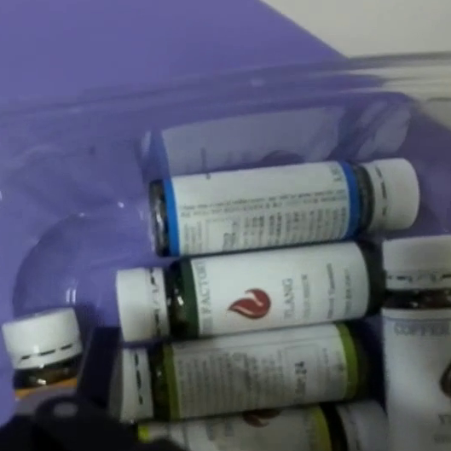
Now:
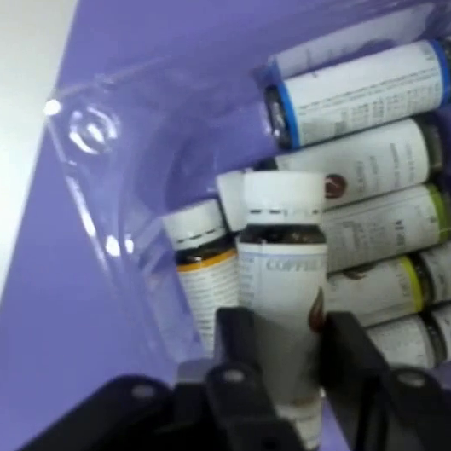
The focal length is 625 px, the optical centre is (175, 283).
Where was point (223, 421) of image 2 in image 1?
on the gripper
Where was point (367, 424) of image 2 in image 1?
on the gripper
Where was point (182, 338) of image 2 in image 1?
out of view
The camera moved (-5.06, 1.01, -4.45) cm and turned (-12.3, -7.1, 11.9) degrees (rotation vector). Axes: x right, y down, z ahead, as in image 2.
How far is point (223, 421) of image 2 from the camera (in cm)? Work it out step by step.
Match in image 1: it moves with the camera, so can't triangulate
Depth ≈ 10.7 cm
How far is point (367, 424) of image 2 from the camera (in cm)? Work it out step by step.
Match in image 1: it moves with the camera, so can't triangulate
Depth ≈ 13.7 cm
